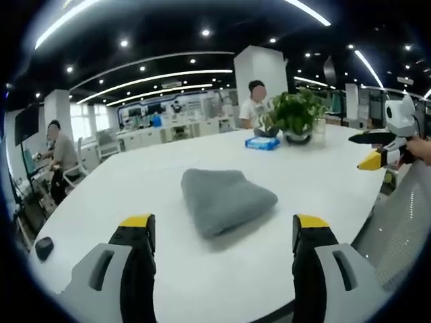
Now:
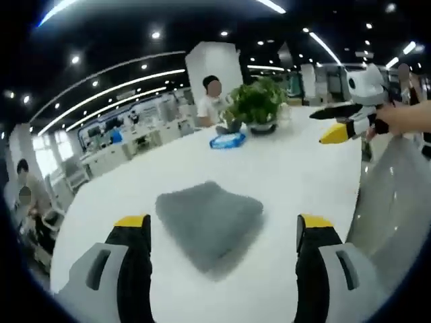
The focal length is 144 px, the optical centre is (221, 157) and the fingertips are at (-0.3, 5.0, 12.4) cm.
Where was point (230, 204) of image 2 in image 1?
[248, 190]
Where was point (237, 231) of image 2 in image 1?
[247, 213]
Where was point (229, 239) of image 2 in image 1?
[239, 218]
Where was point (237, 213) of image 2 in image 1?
[252, 199]
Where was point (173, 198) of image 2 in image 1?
[200, 174]
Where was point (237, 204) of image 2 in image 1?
[254, 192]
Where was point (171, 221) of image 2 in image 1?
[192, 191]
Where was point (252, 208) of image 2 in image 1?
[267, 198]
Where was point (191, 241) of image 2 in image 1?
[204, 212]
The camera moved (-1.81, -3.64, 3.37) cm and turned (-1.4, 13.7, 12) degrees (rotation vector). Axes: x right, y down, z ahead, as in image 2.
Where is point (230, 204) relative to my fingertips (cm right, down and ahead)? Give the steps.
Match in image 1: (248, 190)
Lens distortion: small
With the camera's turn undone = (248, 190) rotated by (1.4, -13.7, -12) degrees = (219, 183)
Disparity in y = 183 − 204 = -21 px
Pixels from centre = 183 − 157 = 26 px
Depth = (focal length × move down − pixels from centre × move ahead) / disparity = (144 × (-3.64) − 26 × 3.37) / (-21) = (-524.16 − 87.62) / (-21) = -611.78 / (-21) = 29.1 cm
Right of the camera ≈ 2.0 cm
Down from the camera ≈ 10.0 cm
Offset = (right, down, depth) − fingertips = (2.0, 10.0, 29.1) − (-0.3, 5.0, 12.4) = (2.3, 5.0, 16.7) cm
Between the fingers? no
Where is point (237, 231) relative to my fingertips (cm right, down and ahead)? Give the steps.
Match in image 1: (247, 213)
Lens distortion: too large to triangulate
Estimated depth ≈ 22.4 cm
Right of the camera ≈ 2.7 cm
Down from the camera ≈ 13.0 cm
Offset = (right, down, depth) − fingertips = (2.7, 13.0, 22.4) − (-0.3, 5.0, 12.4) = (3.0, 8.0, 10.0) cm
Between the fingers? no
